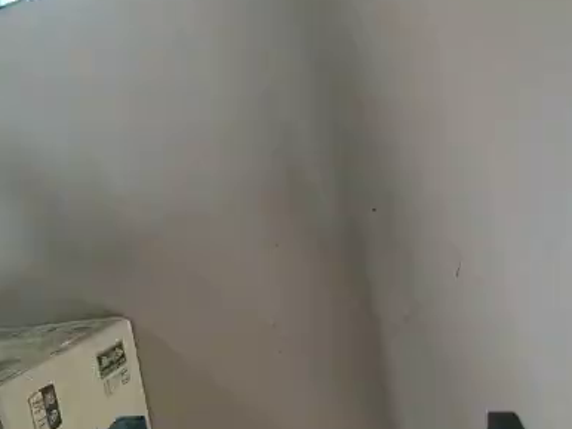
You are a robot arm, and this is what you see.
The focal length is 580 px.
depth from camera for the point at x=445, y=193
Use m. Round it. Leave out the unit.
0.53

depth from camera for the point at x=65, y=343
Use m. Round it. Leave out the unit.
0.53

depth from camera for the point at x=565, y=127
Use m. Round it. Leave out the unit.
0.50

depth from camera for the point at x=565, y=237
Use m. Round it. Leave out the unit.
0.51

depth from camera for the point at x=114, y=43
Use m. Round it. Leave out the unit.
0.60

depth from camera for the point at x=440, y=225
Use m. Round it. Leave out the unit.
0.53

